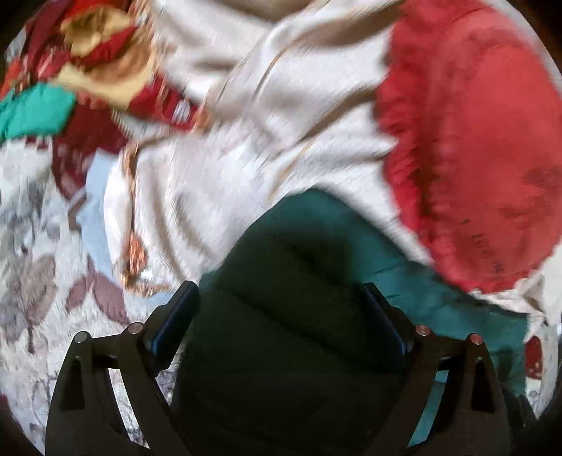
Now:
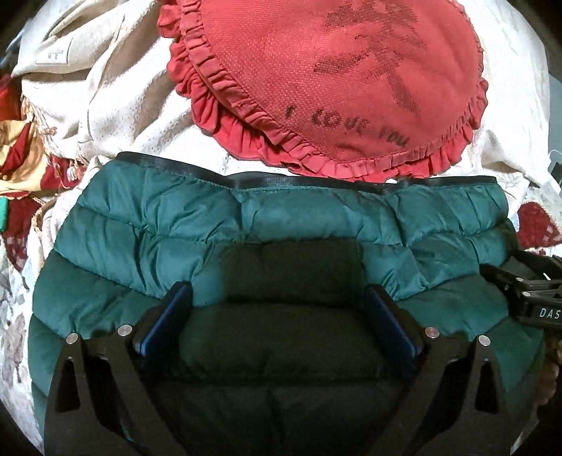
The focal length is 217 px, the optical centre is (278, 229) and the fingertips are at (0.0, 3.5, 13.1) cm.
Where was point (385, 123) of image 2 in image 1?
[500, 258]
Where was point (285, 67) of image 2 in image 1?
[488, 193]
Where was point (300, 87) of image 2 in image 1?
[485, 212]
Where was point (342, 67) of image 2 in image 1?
[511, 214]
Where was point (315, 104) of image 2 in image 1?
[482, 228]
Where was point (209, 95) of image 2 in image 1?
[412, 155]
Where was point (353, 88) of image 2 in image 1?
[505, 230]
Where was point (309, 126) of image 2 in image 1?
[466, 238]
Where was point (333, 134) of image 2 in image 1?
[472, 251]
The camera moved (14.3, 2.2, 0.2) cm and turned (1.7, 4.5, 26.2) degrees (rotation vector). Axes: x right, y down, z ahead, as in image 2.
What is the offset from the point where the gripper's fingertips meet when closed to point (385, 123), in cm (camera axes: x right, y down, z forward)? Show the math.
In image 1: (500, 258)
Lens distortion: too large to triangulate
Estimated depth ~ 17.4 cm
Right of the camera ~ 10.3 cm
Down from the camera ~ -10.3 cm
Offset = (right, down, depth) - fingertips = (10.3, -10.3, 17.4) - (0.0, 3.5, 13.1) = (10.3, -13.8, 4.3) cm
Would the fingertips close on that exact spot? no
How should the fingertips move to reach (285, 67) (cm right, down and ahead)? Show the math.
In image 1: (488, 193)
Lens distortion: too large to triangulate
Estimated depth ~ 13.9 cm
Right of the camera ~ 0.6 cm
Down from the camera ~ -13.1 cm
Offset = (right, down, depth) - fingertips = (0.6, -13.1, 13.9) - (0.0, 3.5, 13.1) = (0.6, -16.6, 0.8) cm
Would the fingertips close on that exact spot? no
